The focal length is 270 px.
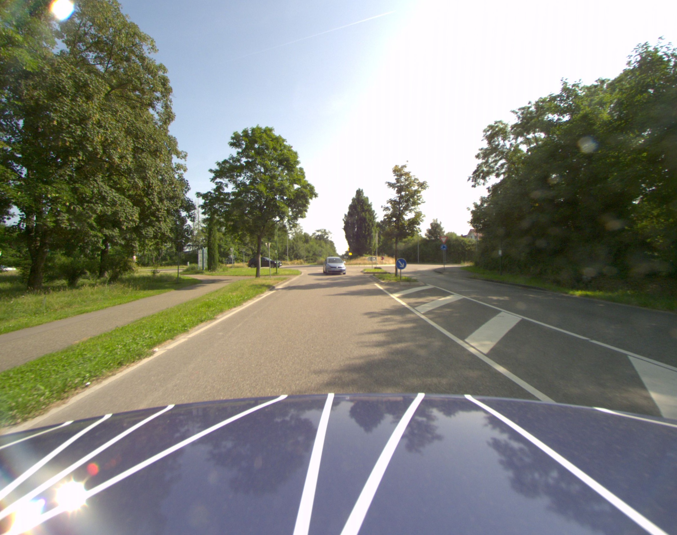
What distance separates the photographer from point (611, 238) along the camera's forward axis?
13767 mm

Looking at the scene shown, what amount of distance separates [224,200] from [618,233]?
71.7ft

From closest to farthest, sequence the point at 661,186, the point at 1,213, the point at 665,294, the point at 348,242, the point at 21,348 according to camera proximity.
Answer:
the point at 21,348 → the point at 661,186 → the point at 665,294 → the point at 1,213 → the point at 348,242

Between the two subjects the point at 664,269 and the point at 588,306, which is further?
the point at 664,269

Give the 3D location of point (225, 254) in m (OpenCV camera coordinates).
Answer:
(-26.81, -3.12, 62.10)

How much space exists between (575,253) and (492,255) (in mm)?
6686

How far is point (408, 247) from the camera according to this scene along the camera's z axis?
59294 millimetres

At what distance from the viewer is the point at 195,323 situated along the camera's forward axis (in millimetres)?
7080

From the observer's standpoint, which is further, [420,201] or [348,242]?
[348,242]

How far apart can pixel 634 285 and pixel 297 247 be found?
212ft

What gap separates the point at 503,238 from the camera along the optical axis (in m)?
17.0

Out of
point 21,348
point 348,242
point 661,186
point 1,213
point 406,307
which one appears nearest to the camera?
point 21,348

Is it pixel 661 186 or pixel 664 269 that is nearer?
pixel 661 186

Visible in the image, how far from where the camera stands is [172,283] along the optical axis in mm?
17763

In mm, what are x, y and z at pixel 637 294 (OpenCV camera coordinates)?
(12003, 1060, 11082)

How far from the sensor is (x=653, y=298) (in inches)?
398

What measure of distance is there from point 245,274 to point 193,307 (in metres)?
17.0

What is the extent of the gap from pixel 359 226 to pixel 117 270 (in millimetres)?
30691

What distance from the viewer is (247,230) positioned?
19129 millimetres

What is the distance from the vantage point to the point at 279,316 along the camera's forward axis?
25.4 ft

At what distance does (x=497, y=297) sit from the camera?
10799 mm

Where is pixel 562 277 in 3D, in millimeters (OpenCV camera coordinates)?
(11690, 510, 14304)

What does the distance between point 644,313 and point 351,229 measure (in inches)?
1382
